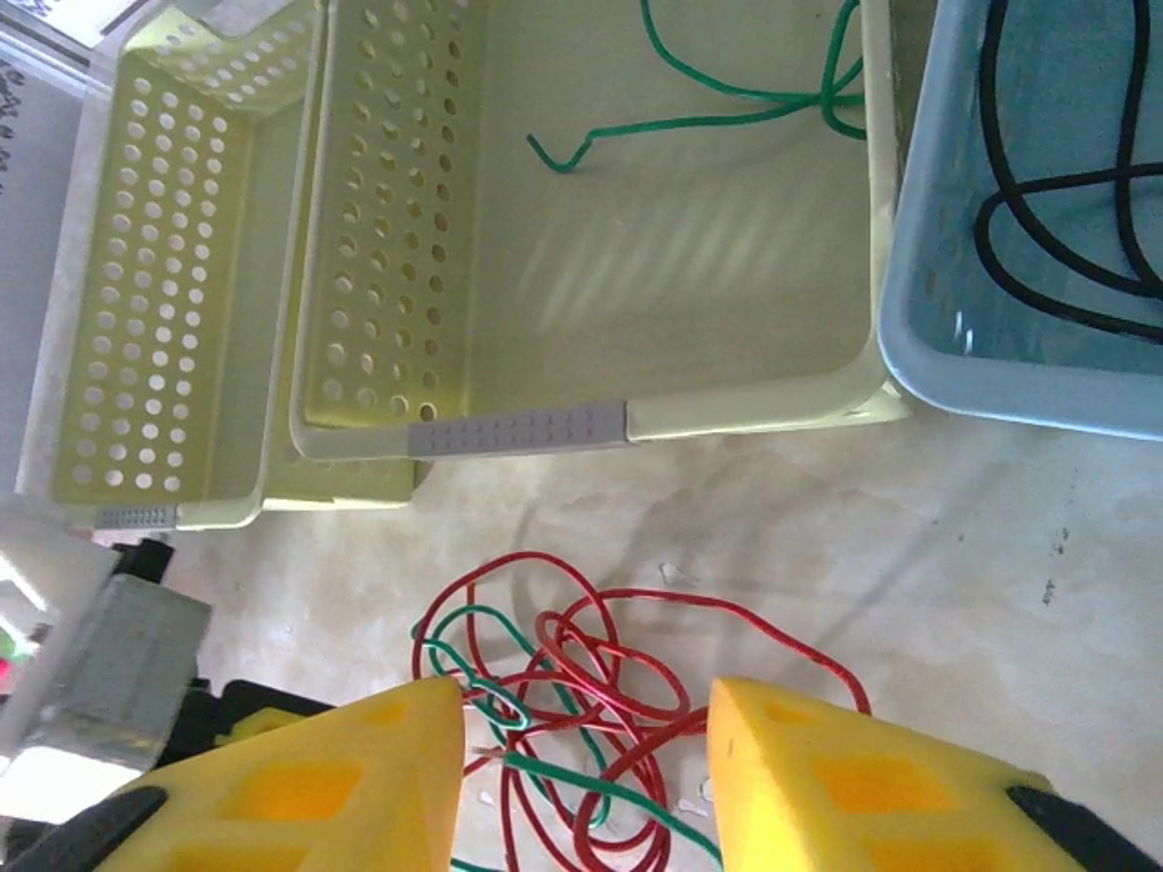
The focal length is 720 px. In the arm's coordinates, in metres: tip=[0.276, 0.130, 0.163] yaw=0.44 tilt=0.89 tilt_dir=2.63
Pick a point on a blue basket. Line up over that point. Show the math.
Blue basket: pixel (927, 271)
Spot straight below the gripper: (876, 656)
Gap right in the picture ≈ 0.037 m
Gap up in the picture ≈ 0.083 m
Picture right, in the arm's axes = (cos(yaw), sin(yaw)) = (cos(0.44), sin(0.44)) = (0.905, 0.426)
Picture up, in the arm's axes = (-sin(yaw), cos(yaw)) = (-0.426, 0.905)
Move = gap right × picture right + gap up × picture up = 0.037 × (0.905, 0.426) + 0.083 × (-0.426, 0.905) = (-0.002, 0.091) m
New position = tip + move = (0.276, 0.130) + (-0.002, 0.091) = (0.274, 0.221) m
Length of the move = √((-0.002)² + 0.091²) = 0.091 m
Lined up already (within 0.02 m)? 0.091 ≥ 0.02, so no
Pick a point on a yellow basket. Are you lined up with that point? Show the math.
Yellow basket: pixel (164, 271)
Spot straight below the gripper: (876, 656)
Gap right in the picture ≈ -0.379 m
Gap up in the picture ≈ 0.214 m
Picture right, in the arm's axes = (cos(yaw), sin(yaw)) = (cos(0.44), sin(0.44)) = (0.905, 0.426)
Picture up, in the arm's axes = (-sin(yaw), cos(yaw)) = (-0.426, 0.905)
Move = gap right × picture right + gap up × picture up = -0.379 × (0.905, 0.426) + 0.214 × (-0.426, 0.905) = (-0.434, 0.032) m
New position = tip + move = (0.276, 0.130) + (-0.434, 0.032) = (-0.158, 0.162) m
Length of the move = √((-0.434)² + 0.032²) = 0.435 m
Lined up (within 0.02 m)? 0.435 ≥ 0.02, so no
